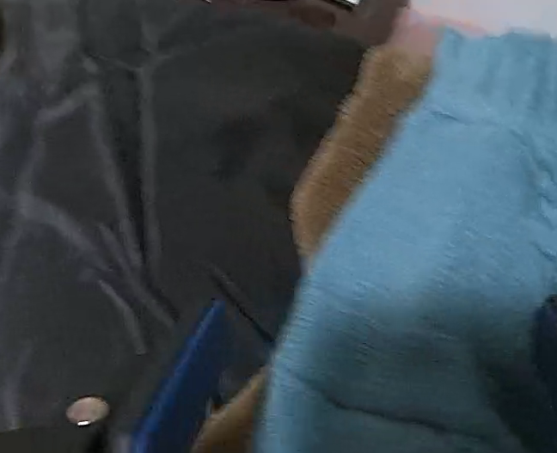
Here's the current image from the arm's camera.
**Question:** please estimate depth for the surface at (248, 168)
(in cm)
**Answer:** about 22.4cm

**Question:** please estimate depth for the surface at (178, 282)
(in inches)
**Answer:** about 7.5in

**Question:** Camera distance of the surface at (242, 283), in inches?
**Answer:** about 7.8in

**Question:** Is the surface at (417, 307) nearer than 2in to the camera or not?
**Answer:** no

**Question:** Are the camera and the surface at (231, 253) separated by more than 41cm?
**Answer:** no

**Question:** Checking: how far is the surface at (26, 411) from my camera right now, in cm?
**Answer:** about 15.5cm

